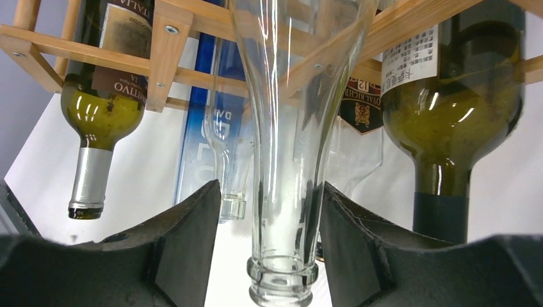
Would choosing the dark capsule near [440, 217] be an error if the request was for whichever of the dark capsule near [440, 217] and the silver capsule near [91, 176] is further left in the image?
Yes.
Which one, the dark capsule near [440, 217] or the silver capsule near [91, 176], is not the leftmost of the two?
The dark capsule.
If a photographer sorted just the dark capsule near [440, 217] and the silver capsule near [91, 176] into near and far layers, would the dark capsule near [440, 217] go in the background or the foreground?
The foreground.
